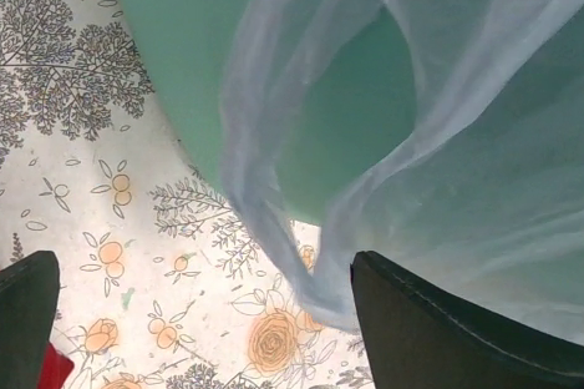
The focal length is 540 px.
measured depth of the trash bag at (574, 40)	10.1 cm
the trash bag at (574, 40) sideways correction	7.1 cm to the right
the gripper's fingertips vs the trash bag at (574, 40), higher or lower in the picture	lower
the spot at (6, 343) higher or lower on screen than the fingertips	lower
